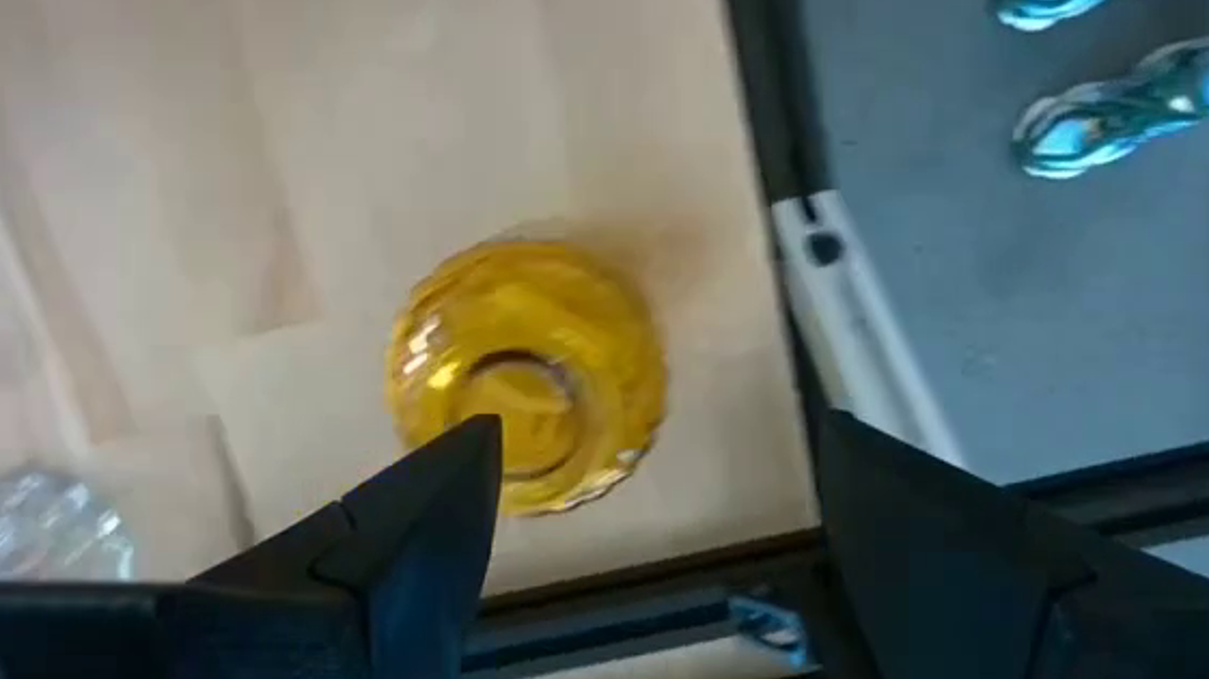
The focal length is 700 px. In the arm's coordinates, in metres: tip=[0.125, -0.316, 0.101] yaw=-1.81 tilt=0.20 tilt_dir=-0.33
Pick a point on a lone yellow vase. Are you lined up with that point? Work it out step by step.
Lone yellow vase: at (529, 371)
Where the gripper would land: (651, 397)
Offset right in the picture ≈ -0.023 m
Offset up in the picture ≈ 0.007 m
Picture right, in the arm's axes = (cos(yaw), sin(yaw)) = (cos(-1.81), sin(-1.81)) = (-0.237, -0.972)
Picture up, in the arm's axes = (-sin(yaw), cos(yaw)) = (0.972, -0.237)
Move = offset right · picture right + offset up · picture up = -0.023 · (-0.237, -0.972) + 0.007 · (0.972, -0.237) = (0.012, 0.021) m
New position = tip + move = (0.125, -0.316) + (0.012, 0.021) = (0.137, -0.295) m
Length of the move = √(0.012² + 0.021²) = 0.024 m
Lined up (within 0.02 m)? 0.024 ≥ 0.02, so no
